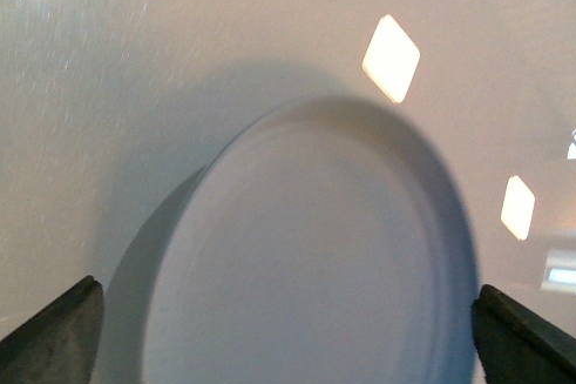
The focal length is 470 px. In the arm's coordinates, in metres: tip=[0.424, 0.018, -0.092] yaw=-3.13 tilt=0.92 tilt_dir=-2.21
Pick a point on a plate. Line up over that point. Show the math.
Plate: at (309, 297)
Where the gripper would land: (124, 285)
Gap right in the picture ≈ 0.085 m
Gap up in the picture ≈ -0.005 m
Picture right, in the arm's axes = (cos(yaw), sin(yaw)) = (cos(-3.13), sin(-3.13)) = (-1.000, -0.012)
Picture up, in the arm's axes = (-sin(yaw), cos(yaw)) = (0.012, -1.000)
Move = gap right × picture right + gap up × picture up = 0.085 × (-1.000, -0.012) + (-0.005) × (0.012, -1.000) = (-0.085, 0.004) m
Target = tip + move = (0.424, 0.018) + (-0.085, 0.004) = (0.339, 0.022) m
Distance to move = √((-0.085)² + 0.004²) = 0.085 m
Lined up already (within 0.02 m)? 0.085 ≥ 0.02, so no
